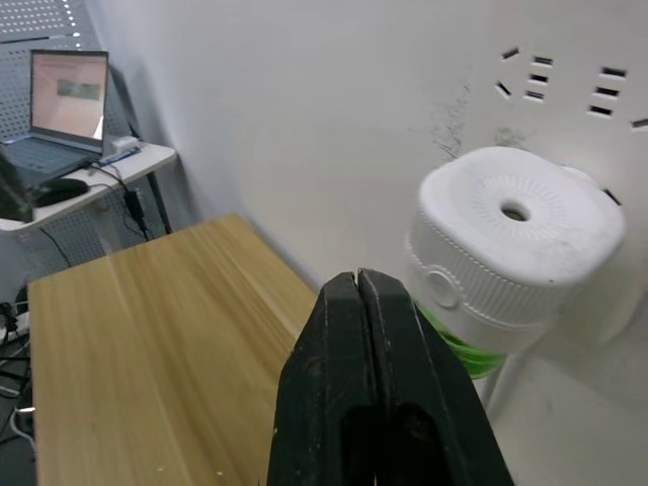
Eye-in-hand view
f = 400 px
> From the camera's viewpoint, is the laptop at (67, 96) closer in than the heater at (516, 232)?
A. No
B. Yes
A. No
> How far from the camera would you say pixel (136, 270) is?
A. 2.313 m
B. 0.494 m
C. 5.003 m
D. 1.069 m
B. 0.494 m
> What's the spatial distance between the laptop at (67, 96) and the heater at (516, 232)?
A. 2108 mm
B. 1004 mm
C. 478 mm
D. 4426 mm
B. 1004 mm
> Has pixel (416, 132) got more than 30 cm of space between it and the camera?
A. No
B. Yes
A. No
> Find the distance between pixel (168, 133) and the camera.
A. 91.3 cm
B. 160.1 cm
A. 91.3 cm
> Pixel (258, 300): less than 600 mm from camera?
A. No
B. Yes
B. Yes
